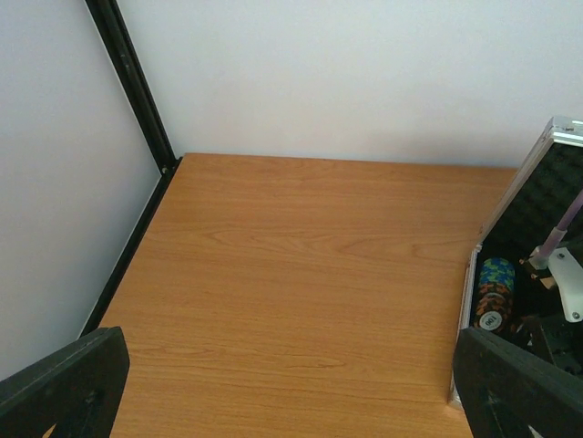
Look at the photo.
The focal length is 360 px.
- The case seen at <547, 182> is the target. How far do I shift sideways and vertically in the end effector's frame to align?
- 247 millimeters to the right, then 37 millimeters down
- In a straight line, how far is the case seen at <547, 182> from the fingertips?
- ~356 millimeters
